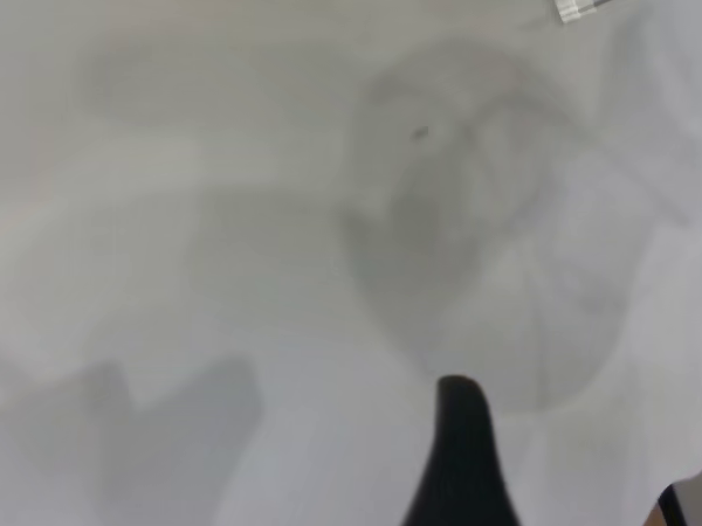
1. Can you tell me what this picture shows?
It shows a blurry, pale grey surface covered in soft shadows, with a dark finger-like shape at the bottom and small parts of other objects at the top and lower right edges.
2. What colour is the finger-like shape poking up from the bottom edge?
Black
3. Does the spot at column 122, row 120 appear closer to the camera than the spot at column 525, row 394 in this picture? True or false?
true
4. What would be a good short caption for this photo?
Soft shadows fall across a pale, mostly empty surface.
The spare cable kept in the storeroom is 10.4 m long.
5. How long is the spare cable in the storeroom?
The spare cable in the storeroom is 10.4 m long.
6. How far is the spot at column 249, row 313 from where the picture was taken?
8.8 inches
